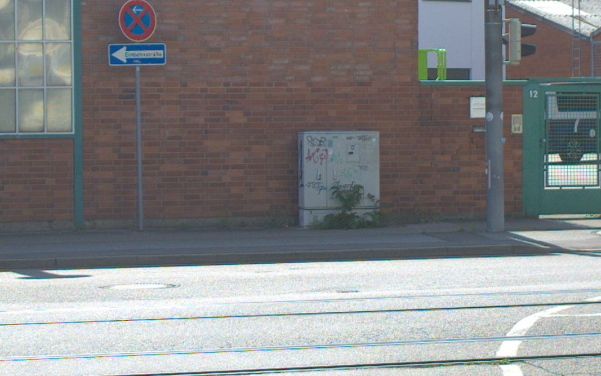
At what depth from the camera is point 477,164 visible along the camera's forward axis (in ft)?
93.4

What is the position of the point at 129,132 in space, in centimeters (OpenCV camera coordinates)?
(-243, -78, 2737)

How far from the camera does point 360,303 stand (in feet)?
49.9

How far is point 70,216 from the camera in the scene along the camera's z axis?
27.3 metres

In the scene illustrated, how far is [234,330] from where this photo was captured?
13.2 m

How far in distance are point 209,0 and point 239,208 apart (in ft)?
9.82

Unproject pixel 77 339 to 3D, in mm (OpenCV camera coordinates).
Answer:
(-1466, 986, 12691)

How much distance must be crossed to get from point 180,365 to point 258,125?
645 inches

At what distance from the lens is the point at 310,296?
15.8 metres

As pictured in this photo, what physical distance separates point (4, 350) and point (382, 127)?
15.9 metres

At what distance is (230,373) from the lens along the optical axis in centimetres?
1112

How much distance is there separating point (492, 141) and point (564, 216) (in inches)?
60.2

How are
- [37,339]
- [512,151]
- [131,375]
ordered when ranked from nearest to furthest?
[131,375] → [37,339] → [512,151]

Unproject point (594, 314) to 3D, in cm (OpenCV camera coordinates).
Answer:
(214, 91, 1404)

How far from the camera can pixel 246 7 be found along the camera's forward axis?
27675 millimetres

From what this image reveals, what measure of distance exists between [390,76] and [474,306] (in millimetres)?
13626

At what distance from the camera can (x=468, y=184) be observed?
28.5 m

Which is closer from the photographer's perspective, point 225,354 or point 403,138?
point 225,354

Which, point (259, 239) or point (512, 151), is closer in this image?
point (259, 239)

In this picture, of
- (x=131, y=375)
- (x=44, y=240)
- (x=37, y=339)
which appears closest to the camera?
(x=131, y=375)

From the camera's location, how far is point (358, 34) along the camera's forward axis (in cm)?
2803

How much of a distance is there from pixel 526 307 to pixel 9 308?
3.93m

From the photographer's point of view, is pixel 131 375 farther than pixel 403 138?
No
